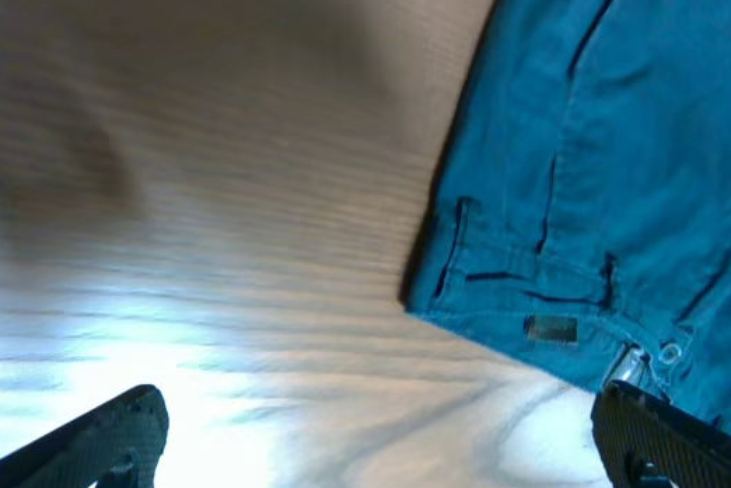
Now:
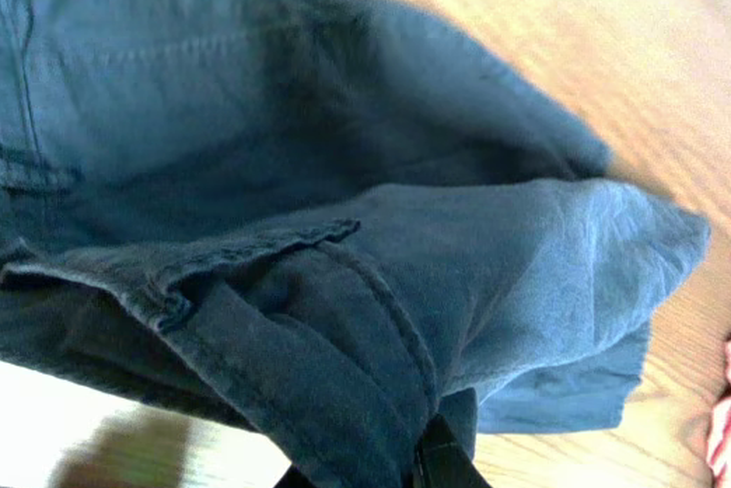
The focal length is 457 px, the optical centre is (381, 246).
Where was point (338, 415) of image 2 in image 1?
on the gripper
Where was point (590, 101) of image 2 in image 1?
out of view
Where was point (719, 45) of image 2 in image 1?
out of view
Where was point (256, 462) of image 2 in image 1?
out of view
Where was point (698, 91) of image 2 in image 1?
out of view
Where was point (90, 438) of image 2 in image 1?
out of view
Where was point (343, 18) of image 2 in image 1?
out of view
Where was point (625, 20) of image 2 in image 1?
out of view
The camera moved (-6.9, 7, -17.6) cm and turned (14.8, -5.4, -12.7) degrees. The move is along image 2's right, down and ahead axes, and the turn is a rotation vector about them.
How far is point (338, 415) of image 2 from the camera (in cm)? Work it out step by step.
In image 1: it moves with the camera, so can't triangulate
Depth by eye ≈ 7.7 cm
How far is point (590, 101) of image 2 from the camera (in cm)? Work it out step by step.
In image 1: out of view, so can't triangulate
Depth by eye ≈ 39.5 cm
